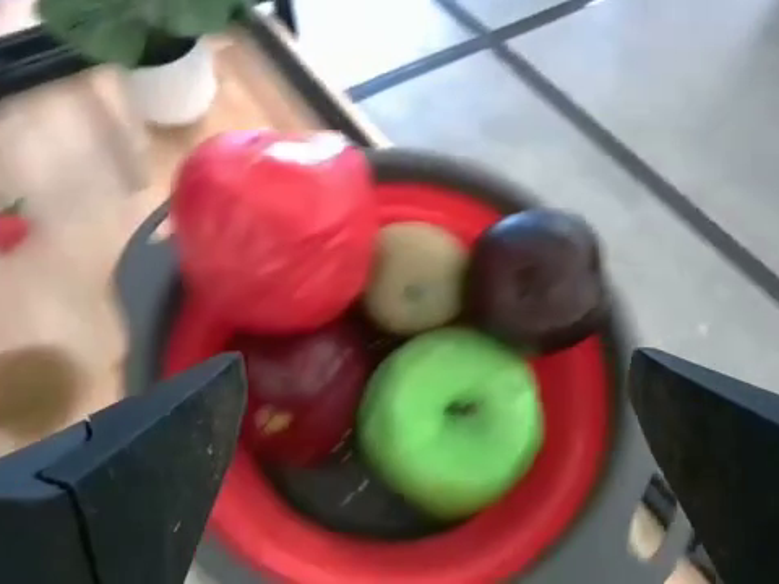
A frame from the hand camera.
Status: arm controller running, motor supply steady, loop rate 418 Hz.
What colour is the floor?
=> Grey, with dark lines
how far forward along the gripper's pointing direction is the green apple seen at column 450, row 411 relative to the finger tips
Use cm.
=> 8.1cm
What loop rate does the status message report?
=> The reported loop rate is 418 Hz.
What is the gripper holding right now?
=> Nothing, it is open
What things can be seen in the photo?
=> A red and grey bowl of fruit, including a green apple, a dark red fruit, a dark purple fruit, a brownish fruit and a shiny red object, with a potted plant, a small red item on a wooden surface, a tiled floor and two dark gripper fingers.
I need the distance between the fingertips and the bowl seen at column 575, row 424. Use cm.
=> 13.1cm
